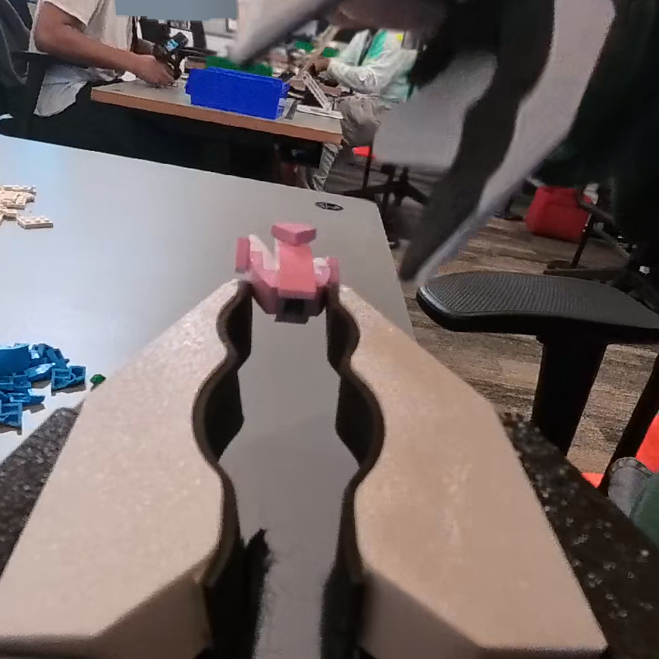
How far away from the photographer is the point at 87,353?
32.5 centimetres

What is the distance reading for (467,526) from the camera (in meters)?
0.077

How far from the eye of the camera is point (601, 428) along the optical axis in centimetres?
185.2

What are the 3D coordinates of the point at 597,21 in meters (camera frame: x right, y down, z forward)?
(0.073, -0.084, 0.178)

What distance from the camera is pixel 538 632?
6.5 cm

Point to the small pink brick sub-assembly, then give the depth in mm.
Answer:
(287, 271), 134 mm

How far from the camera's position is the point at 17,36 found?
210.9 cm

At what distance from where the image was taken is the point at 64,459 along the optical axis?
0.082 metres

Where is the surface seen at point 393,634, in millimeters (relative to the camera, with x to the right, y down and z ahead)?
(7, 35, 69)

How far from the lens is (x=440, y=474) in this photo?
0.084 m

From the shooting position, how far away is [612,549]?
0.248 feet
